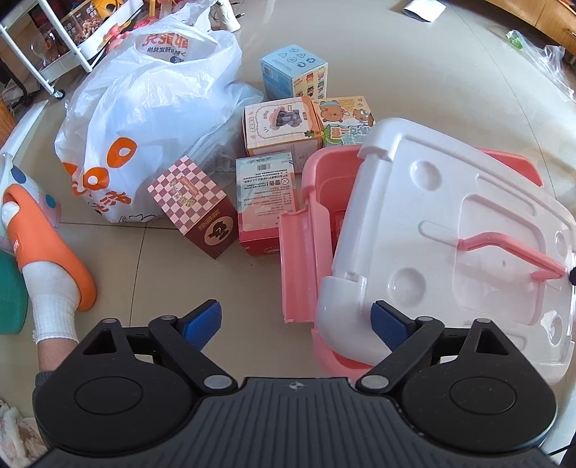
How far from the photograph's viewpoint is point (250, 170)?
0.316 m

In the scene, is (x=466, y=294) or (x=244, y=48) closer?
(x=466, y=294)

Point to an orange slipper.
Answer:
(46, 248)

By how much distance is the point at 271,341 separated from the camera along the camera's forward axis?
323 mm

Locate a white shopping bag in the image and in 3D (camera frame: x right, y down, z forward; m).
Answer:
(144, 119), at (-0.159, -0.128, 0.231)

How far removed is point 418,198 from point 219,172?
28.9 cm

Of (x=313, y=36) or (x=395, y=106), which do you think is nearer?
(x=395, y=106)

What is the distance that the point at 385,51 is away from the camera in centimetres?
48.0

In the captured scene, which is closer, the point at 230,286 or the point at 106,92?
the point at 106,92

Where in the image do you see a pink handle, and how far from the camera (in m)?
(521, 250), 0.127 m

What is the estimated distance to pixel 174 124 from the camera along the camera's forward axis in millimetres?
260

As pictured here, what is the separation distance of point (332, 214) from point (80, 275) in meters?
0.389

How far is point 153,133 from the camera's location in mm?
250

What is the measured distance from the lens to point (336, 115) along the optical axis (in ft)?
1.091

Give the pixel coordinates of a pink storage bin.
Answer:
(316, 202)

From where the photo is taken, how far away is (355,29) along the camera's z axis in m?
0.513

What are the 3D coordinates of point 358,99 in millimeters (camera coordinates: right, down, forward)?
(93, -203, 342)

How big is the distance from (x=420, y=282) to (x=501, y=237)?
0.208ft

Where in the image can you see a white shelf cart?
(54, 43)

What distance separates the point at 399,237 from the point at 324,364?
0.322 ft

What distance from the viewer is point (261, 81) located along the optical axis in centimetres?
45.4

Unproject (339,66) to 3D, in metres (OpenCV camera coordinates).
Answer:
(0.093, -0.358, 0.463)
